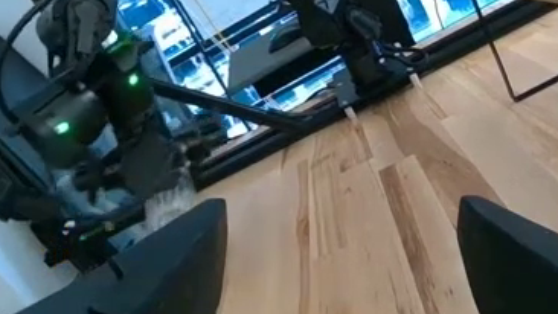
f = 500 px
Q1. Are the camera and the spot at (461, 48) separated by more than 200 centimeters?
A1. No

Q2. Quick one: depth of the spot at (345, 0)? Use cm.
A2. The estimated depth of the spot at (345, 0) from the camera is 70 centimeters.

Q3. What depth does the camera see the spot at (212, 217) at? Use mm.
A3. The distance between the lens and the spot at (212, 217) is 94 millimeters.

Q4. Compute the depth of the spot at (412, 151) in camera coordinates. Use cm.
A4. The camera sees the spot at (412, 151) at a depth of 55 centimeters.

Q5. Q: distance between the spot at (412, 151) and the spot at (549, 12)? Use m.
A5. The vector from the spot at (412, 151) to the spot at (549, 12) has a length of 0.35 meters.

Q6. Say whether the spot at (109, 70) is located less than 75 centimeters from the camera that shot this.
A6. Yes

